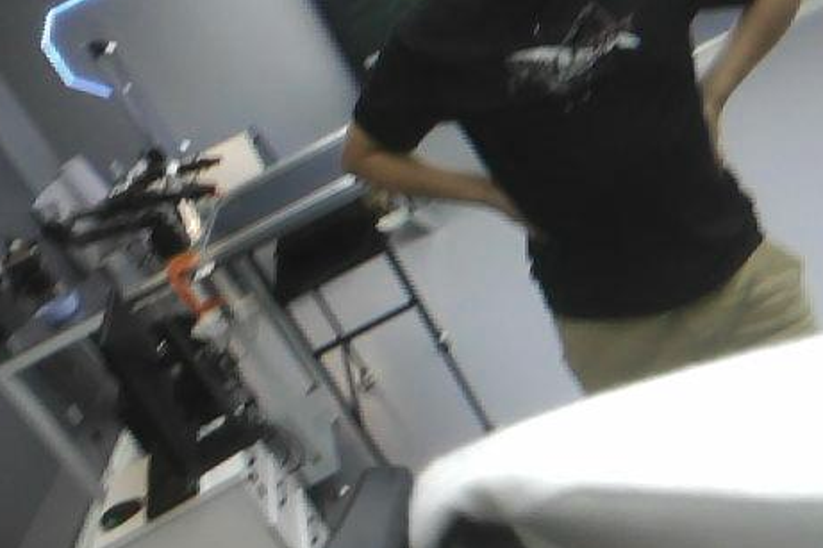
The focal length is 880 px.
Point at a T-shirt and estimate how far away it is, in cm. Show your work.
Position in the image: (565, 72)
Endpoints: (356, 110), (702, 116)
Apparent span = sqrt((702 - 356)^2 + (116 - 110)^2) = 346 px
True span ≈ 49.1 cm
Depth = focal length * true span / apparent span = 880 * 49.1 / 346 = 124.9 cm
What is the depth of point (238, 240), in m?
2.586
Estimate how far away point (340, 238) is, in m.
3.009
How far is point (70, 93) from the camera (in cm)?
507.6
